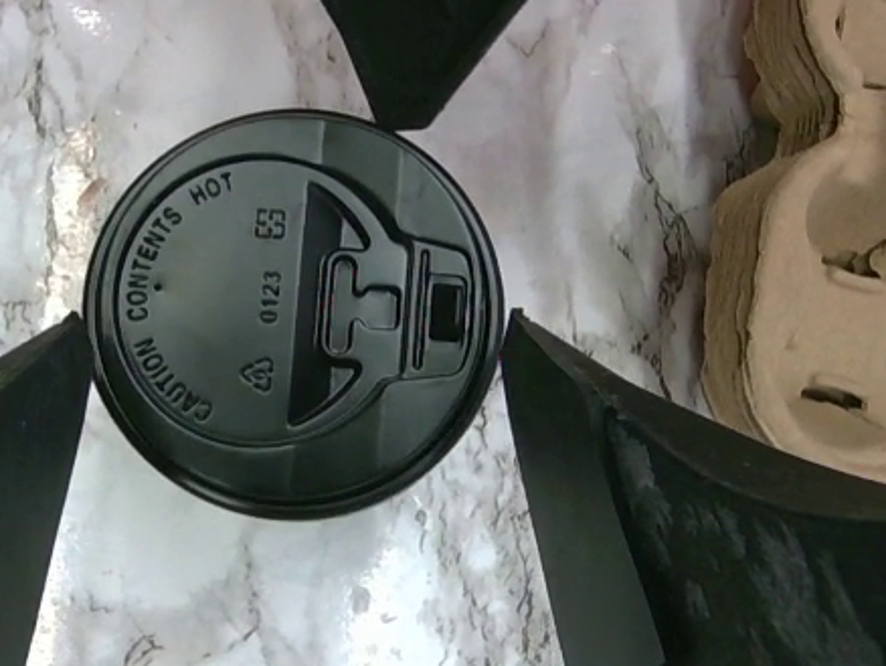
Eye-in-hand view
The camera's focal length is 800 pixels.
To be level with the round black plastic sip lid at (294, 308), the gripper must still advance 11mm.
